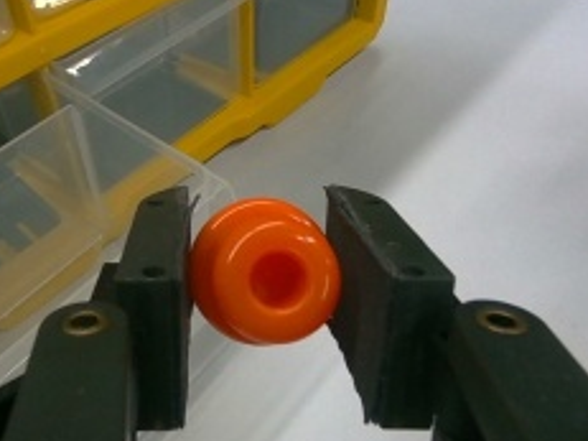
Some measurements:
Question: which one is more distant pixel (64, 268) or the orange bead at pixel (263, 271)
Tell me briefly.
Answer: Pixel (64, 268), by depth.

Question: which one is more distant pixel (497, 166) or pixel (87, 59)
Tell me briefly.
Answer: Pixel (497, 166), by depth.

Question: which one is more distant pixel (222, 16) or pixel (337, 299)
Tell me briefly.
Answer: Pixel (222, 16), by depth.

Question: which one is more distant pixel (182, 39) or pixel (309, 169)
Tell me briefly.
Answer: Pixel (309, 169), by depth.

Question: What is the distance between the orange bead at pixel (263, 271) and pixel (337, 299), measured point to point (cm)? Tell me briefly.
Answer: About 1.3 cm.

